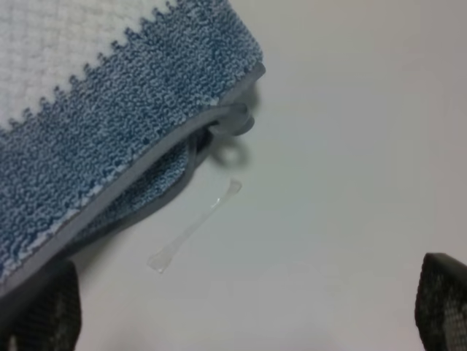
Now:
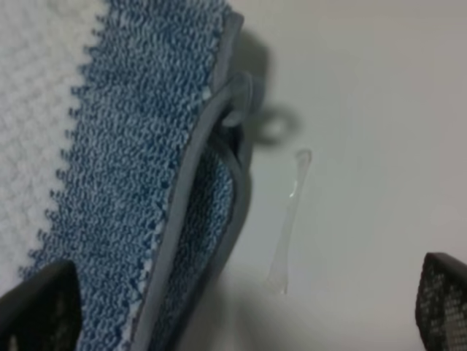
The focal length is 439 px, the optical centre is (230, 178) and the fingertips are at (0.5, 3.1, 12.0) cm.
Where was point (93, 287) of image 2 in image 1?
[49, 178]
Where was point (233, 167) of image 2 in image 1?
[190, 161]
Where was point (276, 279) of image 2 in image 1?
[161, 258]
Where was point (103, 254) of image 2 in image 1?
[68, 159]
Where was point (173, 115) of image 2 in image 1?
[184, 99]
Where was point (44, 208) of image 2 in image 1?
[43, 95]
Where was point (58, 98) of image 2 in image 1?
[112, 27]
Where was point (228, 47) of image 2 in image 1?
[247, 83]
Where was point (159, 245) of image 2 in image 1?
[114, 180]
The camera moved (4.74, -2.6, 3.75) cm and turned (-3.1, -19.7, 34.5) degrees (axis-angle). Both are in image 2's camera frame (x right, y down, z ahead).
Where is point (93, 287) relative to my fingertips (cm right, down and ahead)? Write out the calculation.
Match in image 1: (49, 178)
Lens distortion: small
With the camera's turn undone = (49, 178) rotated by (3.1, 19.7, -34.5) degrees = (223, 209)
Shift in x = 223 - 93 = 130 px
Pixels from centre = 223 - 230 = -7 px
Depth = (focal length * move right - pixels from centre * move ahead) / shift = (439 * 4.74 - (-7) * 3.75) / 130 = (2080.86 - (-26.25)) / 130 = 2107.11 / 130 = 16.2 cm
Right of the camera = (x - centre x) * depth / focal length = (93 - 230) * 16.2 / 439 = -5.1 cm
Down from the camera = (y - centre y) * depth / focal length = (287 - 178) * 16.2 / 439 = 4.0 cm
Offset = (right, down, depth) - fingertips = (-5.1, 4.0, 16.2) - (0.5, 3.1, 12.0) = (-5.6, 0.9, 4.2) cm
Between the fingers? no
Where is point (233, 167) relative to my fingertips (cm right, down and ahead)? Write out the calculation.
Match in image 1: (190, 161)
Lens distortion: small
With the camera's turn undone = (190, 161) rotated by (3.1, 19.7, -34.5) degrees = (324, 119)
Shift in x = 324 - 233 = 91 px
Pixels from centre = 324 - 230 = 94 px
Depth = (focal length * move right - pixels from centre * move ahead) / shift = (439 * 4.74 - 94 * 3.75) / 91 = (2080.86 - 352.5) / 91 = 1728.36 / 91 = 19.0 cm
Right of the camera = (x - centre x) * depth / focal length = (233 - 230) * 19.0 / 439 = 0.1 cm
Down from the camera = (y - centre y) * depth / focal length = (167 - 178) * 19.0 / 439 = -0.5 cm
Offset = (right, down, depth) - fingertips = (0.1, -0.5, 19.0) - (0.5, 3.1, 12.0) = (-0.4, -3.6, 7.0) cm
Between the fingers? no
